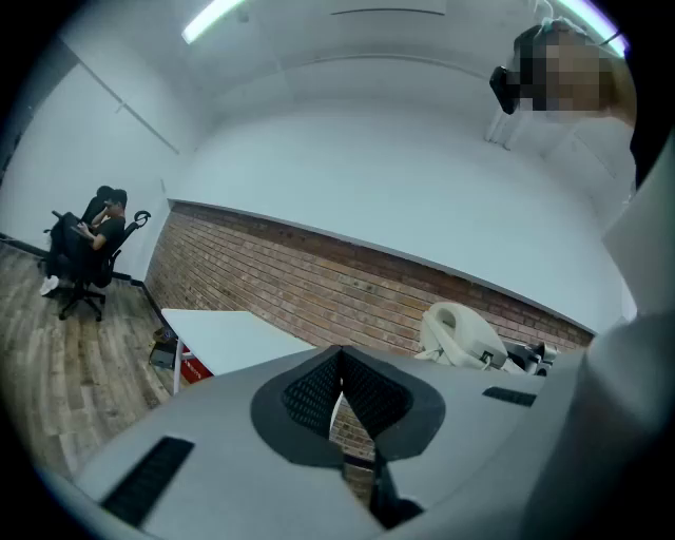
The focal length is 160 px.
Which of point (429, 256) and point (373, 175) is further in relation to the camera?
point (373, 175)

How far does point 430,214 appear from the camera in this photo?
780 millimetres

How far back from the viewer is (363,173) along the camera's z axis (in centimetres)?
90.4

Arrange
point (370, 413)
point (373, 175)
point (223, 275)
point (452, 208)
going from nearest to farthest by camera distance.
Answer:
point (370, 413)
point (452, 208)
point (373, 175)
point (223, 275)

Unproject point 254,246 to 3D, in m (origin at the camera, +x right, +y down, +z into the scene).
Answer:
(-0.641, -0.172, 1.140)

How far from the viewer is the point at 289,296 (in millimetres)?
993

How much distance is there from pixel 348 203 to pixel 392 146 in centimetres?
50.8

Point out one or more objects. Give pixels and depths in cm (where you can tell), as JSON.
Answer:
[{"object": "telephone", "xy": [459, 335]}, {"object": "table", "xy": [228, 335], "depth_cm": 59.7}]

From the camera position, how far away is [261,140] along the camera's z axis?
1.239 m

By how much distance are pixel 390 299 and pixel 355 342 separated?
12.58 inches

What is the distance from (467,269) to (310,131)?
1.539 meters

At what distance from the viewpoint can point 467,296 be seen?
2.614 ft

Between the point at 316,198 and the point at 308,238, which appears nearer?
the point at 316,198

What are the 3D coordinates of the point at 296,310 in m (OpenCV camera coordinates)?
(-0.258, 0.264, 0.964)

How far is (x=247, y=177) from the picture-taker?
45.43 inches

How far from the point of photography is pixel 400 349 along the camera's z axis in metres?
0.809

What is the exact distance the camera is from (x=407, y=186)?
0.823 m

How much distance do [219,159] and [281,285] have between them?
5.559ft
